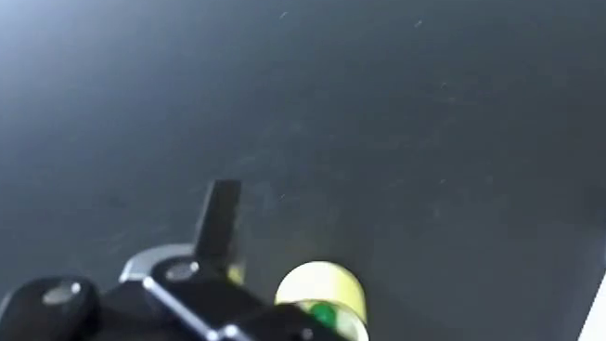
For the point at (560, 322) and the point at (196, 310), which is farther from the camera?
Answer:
The point at (560, 322) lies farther out.
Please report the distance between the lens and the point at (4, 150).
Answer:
Depth: 67.1 cm.
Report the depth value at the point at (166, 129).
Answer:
The depth is 65.1 cm.
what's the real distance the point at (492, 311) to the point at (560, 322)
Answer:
6.8 cm
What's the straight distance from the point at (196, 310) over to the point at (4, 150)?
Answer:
Roughly 63.1 cm.
